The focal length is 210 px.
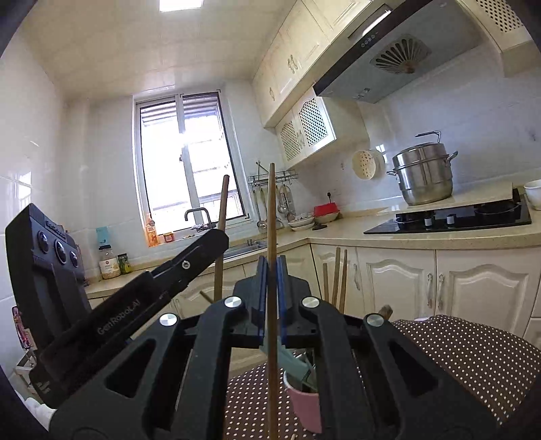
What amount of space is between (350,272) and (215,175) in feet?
3.812

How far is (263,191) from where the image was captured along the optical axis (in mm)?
1587

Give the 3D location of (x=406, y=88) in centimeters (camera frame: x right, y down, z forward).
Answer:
(66.7, -61.1, 75.3)

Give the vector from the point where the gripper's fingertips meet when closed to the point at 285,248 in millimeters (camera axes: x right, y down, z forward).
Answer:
(66, 155, 921)

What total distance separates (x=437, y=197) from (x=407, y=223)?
159mm

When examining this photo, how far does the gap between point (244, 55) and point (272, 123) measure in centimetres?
60.7

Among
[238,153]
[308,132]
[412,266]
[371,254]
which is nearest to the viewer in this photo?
[412,266]

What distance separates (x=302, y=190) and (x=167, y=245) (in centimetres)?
109.9

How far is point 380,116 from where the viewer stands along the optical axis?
0.966 meters

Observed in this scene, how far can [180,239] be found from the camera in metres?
1.303

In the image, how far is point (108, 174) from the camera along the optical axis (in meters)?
1.152

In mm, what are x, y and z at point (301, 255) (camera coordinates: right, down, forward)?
(154, 241, 1112)

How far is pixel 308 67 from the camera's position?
0.922 meters

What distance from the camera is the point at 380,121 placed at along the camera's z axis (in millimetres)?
983

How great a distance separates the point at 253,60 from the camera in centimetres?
133.8

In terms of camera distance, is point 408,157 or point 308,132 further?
point 308,132

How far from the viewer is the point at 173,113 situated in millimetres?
1413

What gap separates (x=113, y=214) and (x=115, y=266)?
0.368 m

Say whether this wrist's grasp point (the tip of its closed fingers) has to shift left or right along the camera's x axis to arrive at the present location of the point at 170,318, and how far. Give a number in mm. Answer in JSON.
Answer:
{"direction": "left", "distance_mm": 40}

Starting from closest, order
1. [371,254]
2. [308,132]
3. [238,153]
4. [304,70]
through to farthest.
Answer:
[371,254], [304,70], [308,132], [238,153]

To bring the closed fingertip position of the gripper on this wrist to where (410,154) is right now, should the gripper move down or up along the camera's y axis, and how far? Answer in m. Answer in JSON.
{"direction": "up", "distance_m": 0.227}

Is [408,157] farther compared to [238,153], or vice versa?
[238,153]

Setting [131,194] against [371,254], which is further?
[131,194]

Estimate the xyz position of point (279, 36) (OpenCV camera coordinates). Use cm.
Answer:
(4.7, -118.8, 105.8)

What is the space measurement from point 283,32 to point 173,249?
162.7 cm

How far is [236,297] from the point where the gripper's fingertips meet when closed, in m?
0.049

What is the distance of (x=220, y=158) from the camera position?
5.100 feet
